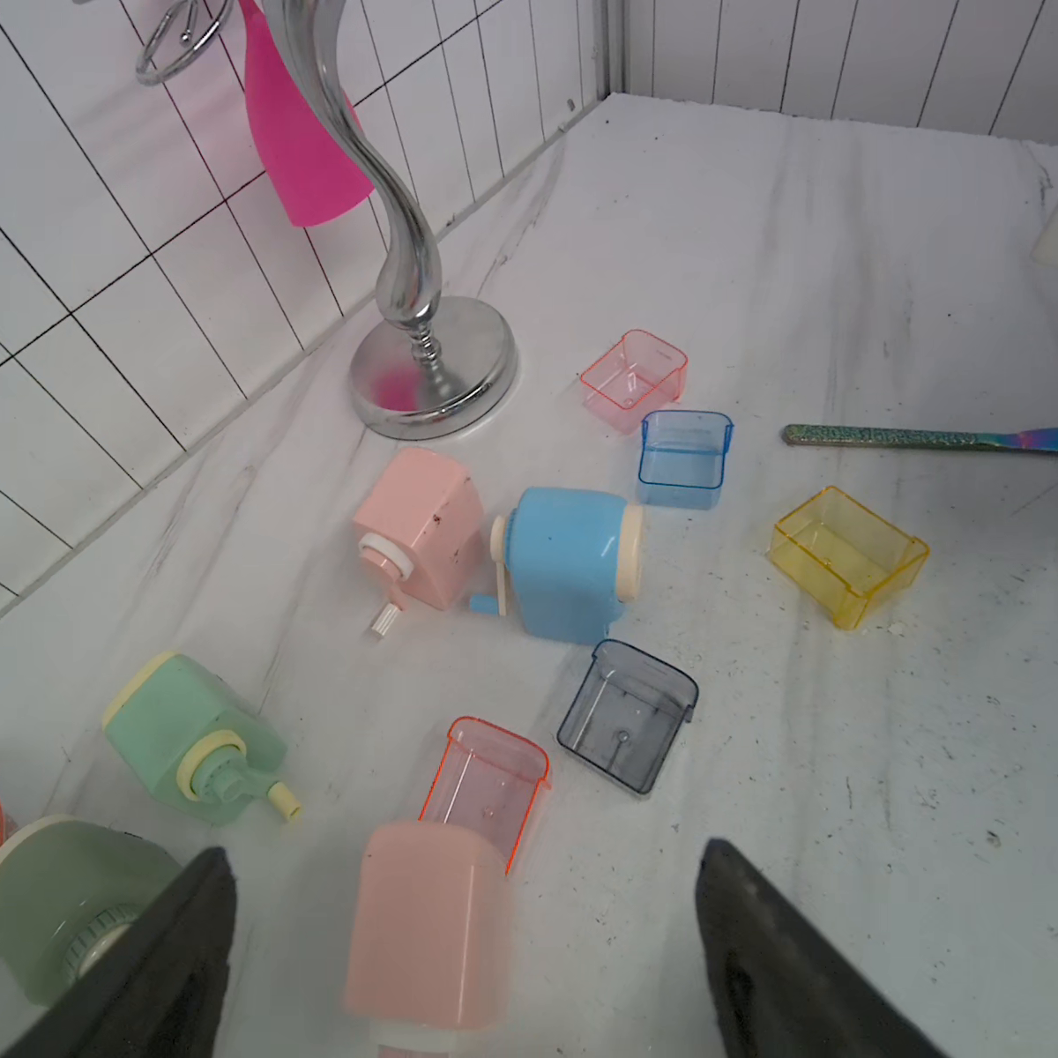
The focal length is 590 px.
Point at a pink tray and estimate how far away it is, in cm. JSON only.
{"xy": [487, 788], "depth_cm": 32.0}
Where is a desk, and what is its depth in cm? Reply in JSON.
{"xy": [940, 733], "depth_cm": 28.5}
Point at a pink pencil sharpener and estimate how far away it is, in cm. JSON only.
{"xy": [427, 917], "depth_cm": 22.5}
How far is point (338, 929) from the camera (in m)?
0.300
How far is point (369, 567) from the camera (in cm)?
34.6
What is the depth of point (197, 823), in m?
0.347
